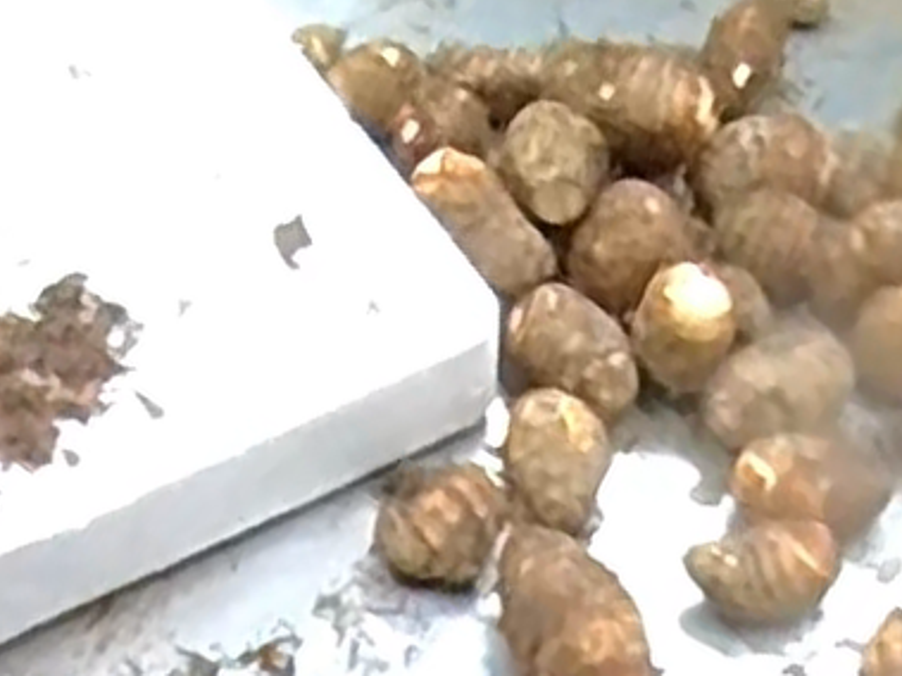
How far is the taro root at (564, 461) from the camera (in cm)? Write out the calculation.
Opposite edges: (558, 389), (558, 530)
Physical size ≈ 5.9 cm
Size in the image = 530 − 389 = 141 px
Focal length ≈ 1580 px
Depth = focal length × physical size ÷ size in the image = 1580 × 5.9 ÷ 141 = 66.1 cm
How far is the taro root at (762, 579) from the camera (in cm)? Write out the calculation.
Opposite edges: (683, 561), (840, 561)
Physical size ≈ 6.2 cm
Size in the image = 840 − 683 = 157 px
Depth = focal length × physical size ÷ size in the image = 1580 × 6.2 ÷ 157 = 62.4 cm
